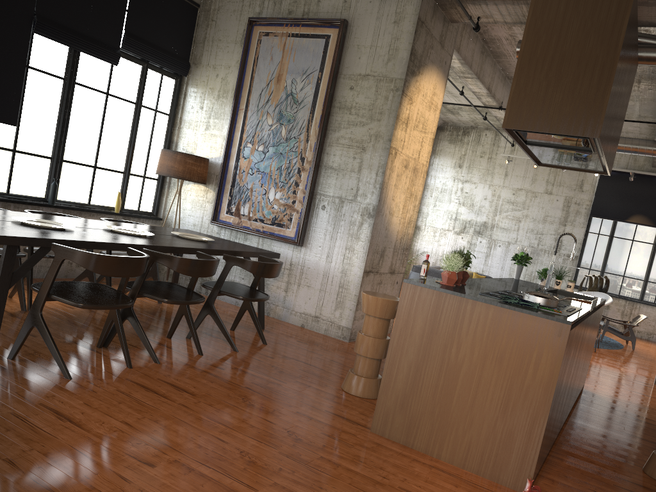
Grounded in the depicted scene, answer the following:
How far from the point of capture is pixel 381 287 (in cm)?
815

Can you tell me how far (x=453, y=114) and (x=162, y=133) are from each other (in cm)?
1056

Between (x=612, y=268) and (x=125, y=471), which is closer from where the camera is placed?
(x=125, y=471)

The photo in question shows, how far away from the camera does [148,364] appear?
5.06m

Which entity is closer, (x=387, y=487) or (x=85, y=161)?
(x=387, y=487)

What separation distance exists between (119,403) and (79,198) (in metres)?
4.75

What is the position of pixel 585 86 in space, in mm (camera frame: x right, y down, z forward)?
(1764, -1217, 3894)

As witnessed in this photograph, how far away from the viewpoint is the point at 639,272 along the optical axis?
1585 centimetres

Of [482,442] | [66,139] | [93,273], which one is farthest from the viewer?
[66,139]

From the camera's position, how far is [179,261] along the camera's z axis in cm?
507

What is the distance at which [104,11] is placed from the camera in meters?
7.55

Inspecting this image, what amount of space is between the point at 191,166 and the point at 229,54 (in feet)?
6.20

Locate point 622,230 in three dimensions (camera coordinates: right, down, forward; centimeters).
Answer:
(833, -96, 1607)

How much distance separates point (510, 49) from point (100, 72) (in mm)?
7166

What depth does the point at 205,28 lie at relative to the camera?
8.91 m

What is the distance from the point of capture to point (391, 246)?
8118 mm

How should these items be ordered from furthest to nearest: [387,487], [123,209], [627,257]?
[627,257] > [123,209] > [387,487]

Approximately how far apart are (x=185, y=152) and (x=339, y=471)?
6619 mm

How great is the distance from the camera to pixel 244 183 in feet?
27.6

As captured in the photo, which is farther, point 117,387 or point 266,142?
point 266,142

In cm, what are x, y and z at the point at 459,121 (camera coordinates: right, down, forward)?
(412, -450, 1788)

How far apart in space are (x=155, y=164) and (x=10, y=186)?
2.36 m

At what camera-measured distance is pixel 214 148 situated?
8769 millimetres
